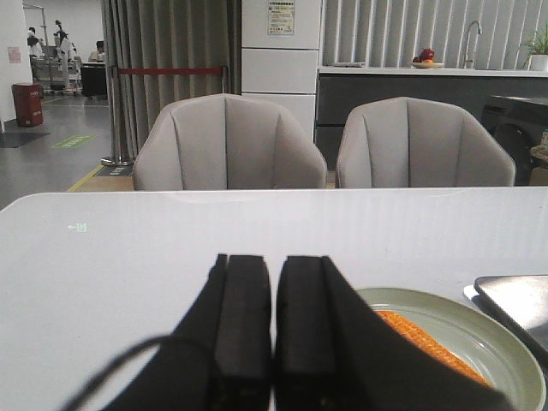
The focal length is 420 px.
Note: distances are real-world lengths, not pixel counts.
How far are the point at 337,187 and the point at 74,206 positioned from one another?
24.92 inches

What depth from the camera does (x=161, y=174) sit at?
102.6cm

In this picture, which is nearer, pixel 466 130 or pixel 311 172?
pixel 311 172

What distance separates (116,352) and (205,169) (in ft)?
2.46

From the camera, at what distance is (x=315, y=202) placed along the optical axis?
32.12 inches

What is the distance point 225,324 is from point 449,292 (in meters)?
0.49

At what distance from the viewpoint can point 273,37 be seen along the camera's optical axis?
3025 millimetres

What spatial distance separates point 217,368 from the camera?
0.07 meters

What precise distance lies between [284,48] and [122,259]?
272.0 cm

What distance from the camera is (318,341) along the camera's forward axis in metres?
0.08

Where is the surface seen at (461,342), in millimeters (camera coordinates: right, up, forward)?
(181, -150, 409)

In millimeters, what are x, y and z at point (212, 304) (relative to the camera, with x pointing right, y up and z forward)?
(-13, -25, 90)

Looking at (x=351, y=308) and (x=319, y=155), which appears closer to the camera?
(x=351, y=308)

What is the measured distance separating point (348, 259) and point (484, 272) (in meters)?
0.18

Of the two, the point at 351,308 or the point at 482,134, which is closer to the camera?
the point at 351,308

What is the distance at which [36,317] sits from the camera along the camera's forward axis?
448 millimetres

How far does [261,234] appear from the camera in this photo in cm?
66.6

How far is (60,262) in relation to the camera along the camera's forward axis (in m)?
0.56

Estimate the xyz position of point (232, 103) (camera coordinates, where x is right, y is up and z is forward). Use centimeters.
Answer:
(-11.6, 22.9, 115.4)

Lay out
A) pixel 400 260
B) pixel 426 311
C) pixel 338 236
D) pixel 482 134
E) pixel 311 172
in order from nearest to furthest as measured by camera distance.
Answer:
pixel 426 311 < pixel 400 260 < pixel 338 236 < pixel 311 172 < pixel 482 134

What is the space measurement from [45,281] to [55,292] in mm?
36

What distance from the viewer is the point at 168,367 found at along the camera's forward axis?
70mm

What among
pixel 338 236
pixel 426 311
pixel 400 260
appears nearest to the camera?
pixel 426 311
